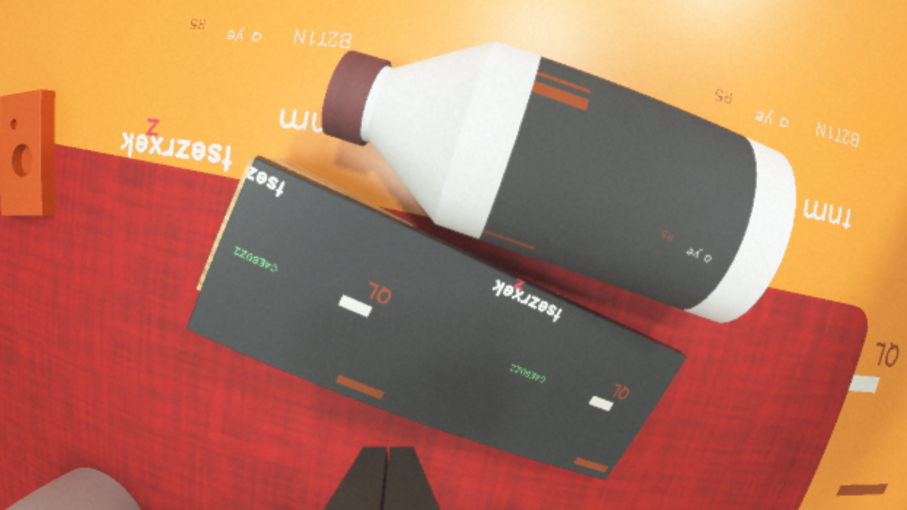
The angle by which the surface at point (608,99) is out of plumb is 45°.
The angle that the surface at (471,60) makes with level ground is 54°.
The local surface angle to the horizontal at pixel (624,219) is 17°.
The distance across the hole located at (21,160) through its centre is 1.6 centimeters.
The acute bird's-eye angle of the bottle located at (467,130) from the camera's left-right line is 19°.
